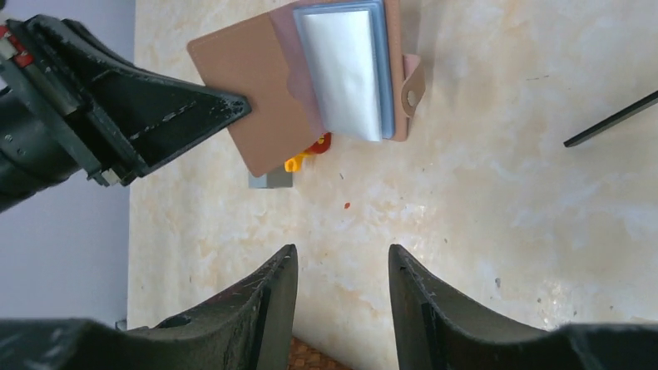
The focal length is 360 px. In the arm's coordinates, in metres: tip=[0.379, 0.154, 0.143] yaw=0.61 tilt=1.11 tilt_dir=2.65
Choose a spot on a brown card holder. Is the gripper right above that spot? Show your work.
Brown card holder: pixel (248, 58)
Spot straight below the gripper: (472, 240)
Gap right in the picture ≈ -0.109 m
Gap up in the picture ≈ 0.122 m
Picture right, in the arm's axes = (cos(yaw), sin(yaw)) = (cos(0.61), sin(0.61)) = (0.820, 0.573)
Picture up, in the arm's axes = (-sin(yaw), cos(yaw)) = (-0.573, 0.820)
Move = gap right × picture right + gap up × picture up = -0.109 × (0.820, 0.573) + 0.122 × (-0.573, 0.820) = (-0.159, 0.038) m
Goal = tip + move = (0.379, 0.154) + (-0.159, 0.038) = (0.220, 0.192) m
Distance to move = √((-0.159)² + 0.038²) = 0.163 m
Lined up (within 0.02 m)? 0.163 ≥ 0.02, so no
